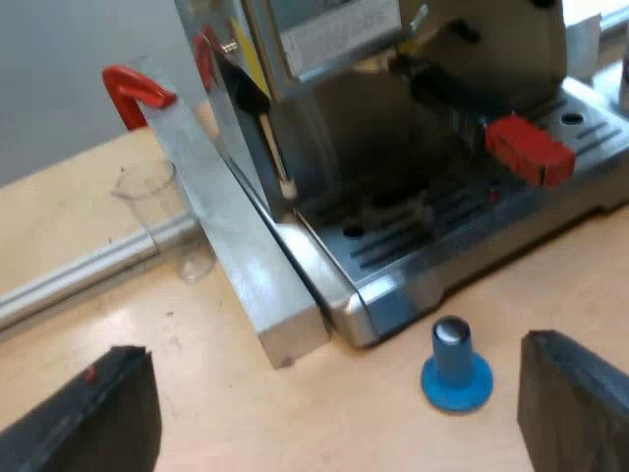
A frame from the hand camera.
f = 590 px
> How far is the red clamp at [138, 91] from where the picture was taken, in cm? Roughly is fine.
72 cm
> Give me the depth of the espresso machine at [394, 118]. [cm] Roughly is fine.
52 cm
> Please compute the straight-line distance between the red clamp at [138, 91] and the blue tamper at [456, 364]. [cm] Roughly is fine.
52 cm
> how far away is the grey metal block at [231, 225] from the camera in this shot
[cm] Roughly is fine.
54 cm
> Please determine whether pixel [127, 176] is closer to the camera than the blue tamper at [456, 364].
No
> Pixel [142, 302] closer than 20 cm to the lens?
No
